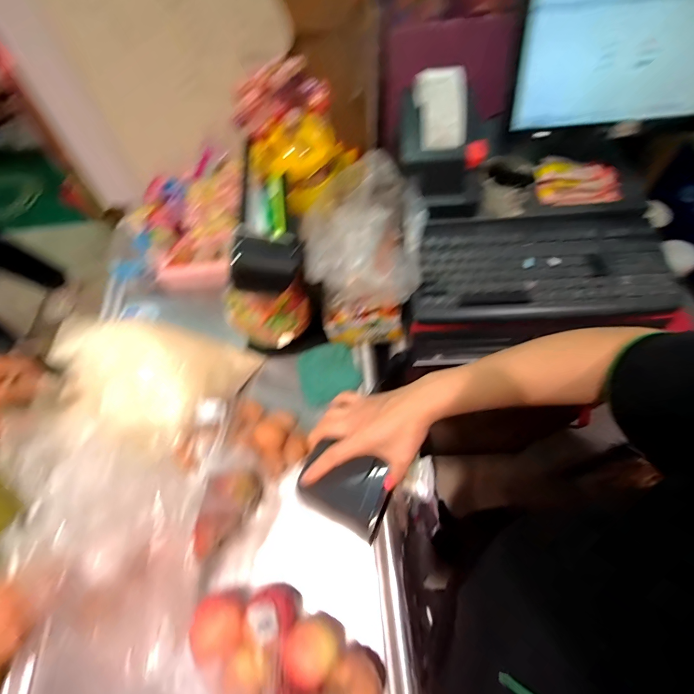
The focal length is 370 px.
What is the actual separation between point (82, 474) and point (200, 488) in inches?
5.38

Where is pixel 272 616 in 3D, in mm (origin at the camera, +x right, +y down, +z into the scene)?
(-87, 315, 434)

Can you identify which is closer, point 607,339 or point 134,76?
point 607,339

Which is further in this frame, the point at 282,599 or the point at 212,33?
the point at 212,33

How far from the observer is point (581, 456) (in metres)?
1.183

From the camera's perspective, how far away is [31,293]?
1568mm

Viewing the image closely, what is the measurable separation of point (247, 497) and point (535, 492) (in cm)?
109.7

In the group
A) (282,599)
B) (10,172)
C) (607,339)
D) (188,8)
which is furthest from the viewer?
(10,172)

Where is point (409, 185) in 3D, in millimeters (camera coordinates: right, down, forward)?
(95, -244, 560)

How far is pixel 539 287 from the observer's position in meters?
0.554

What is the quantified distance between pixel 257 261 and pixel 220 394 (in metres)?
0.241

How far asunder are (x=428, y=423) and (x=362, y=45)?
583 mm

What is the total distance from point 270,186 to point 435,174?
0.251 metres

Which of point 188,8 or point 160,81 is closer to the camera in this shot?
point 188,8

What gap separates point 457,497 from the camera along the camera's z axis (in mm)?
1318

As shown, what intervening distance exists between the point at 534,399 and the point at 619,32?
19.17 inches

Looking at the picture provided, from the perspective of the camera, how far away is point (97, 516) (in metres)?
0.364

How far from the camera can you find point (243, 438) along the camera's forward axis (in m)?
0.530

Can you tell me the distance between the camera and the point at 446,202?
0.567 meters

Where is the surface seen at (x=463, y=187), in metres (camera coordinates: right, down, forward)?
(0.179, -0.245, 0.570)

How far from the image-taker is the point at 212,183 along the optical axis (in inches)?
26.34

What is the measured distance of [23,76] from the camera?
0.574 metres

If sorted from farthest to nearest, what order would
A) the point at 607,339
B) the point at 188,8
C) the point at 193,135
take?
the point at 193,135 > the point at 188,8 > the point at 607,339
